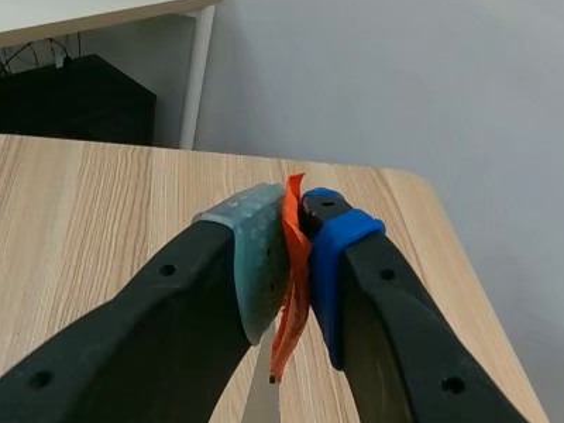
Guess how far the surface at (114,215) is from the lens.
65.7 cm
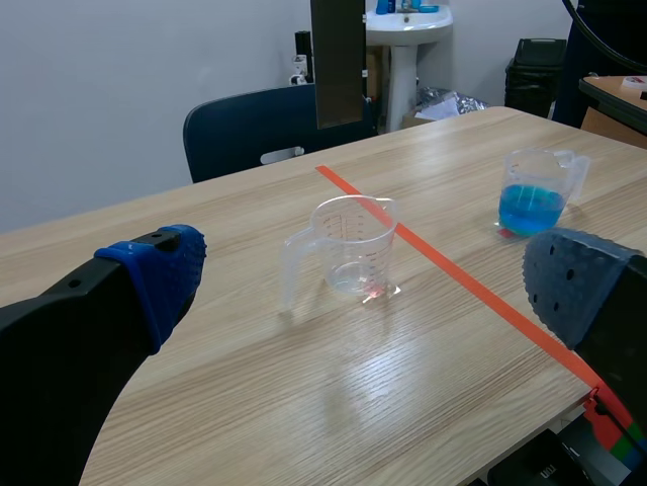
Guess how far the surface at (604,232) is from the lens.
52.4 cm
